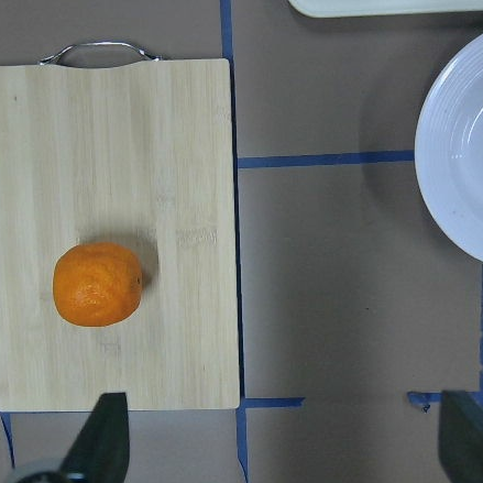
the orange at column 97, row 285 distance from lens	42cm
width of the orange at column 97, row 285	8cm
